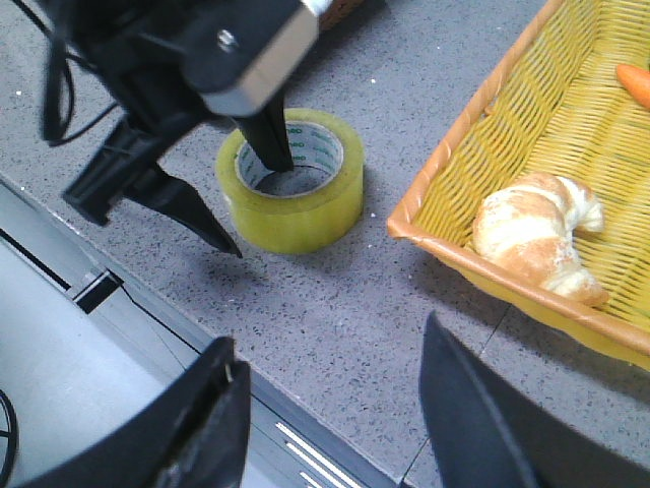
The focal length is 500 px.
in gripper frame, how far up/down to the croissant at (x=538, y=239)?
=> 3.5 cm down
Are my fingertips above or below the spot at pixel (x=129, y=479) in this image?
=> above
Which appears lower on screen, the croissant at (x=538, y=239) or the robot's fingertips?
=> the robot's fingertips
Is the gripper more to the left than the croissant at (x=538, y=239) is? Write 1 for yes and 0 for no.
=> 1
